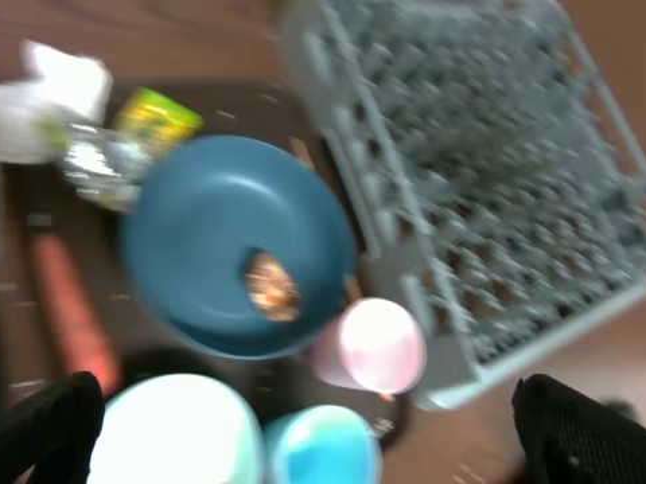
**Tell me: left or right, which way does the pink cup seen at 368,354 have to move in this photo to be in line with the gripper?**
left

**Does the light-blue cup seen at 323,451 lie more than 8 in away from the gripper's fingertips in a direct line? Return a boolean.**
true

